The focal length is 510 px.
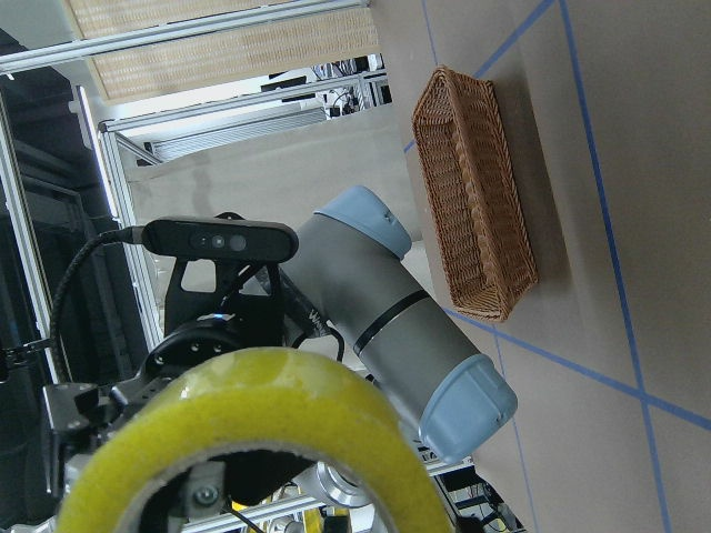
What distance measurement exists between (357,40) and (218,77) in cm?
47.5

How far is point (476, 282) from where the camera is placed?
0.820 meters

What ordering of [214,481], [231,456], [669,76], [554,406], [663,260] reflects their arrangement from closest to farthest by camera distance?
[214,481]
[231,456]
[669,76]
[663,260]
[554,406]

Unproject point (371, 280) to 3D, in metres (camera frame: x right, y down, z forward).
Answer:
(0.012, 0.012, 0.381)

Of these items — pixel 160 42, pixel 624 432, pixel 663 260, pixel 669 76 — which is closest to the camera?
pixel 669 76

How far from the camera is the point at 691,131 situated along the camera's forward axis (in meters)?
0.362

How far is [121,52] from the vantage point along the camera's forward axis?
4.032ft

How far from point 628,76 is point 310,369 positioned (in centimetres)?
39.4

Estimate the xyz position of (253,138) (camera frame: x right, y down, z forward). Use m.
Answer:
(-0.356, -0.443, 1.793)

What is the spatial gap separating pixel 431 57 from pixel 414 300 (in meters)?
0.636

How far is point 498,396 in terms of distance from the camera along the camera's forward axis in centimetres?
37.9

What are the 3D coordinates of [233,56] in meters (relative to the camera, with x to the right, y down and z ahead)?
(-0.394, -0.676, 1.657)

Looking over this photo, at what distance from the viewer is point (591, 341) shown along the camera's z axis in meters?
0.569

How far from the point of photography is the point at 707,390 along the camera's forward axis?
16.03 inches

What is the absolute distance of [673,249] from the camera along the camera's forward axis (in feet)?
1.335

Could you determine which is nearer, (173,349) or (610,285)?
(173,349)

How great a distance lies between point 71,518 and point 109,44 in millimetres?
1297

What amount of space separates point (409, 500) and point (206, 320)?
0.620 ft

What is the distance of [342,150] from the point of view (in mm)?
1794

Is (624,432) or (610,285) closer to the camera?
(610,285)

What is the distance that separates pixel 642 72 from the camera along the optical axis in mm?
395

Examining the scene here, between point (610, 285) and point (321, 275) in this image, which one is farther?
point (610, 285)

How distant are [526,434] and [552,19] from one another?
2.089ft
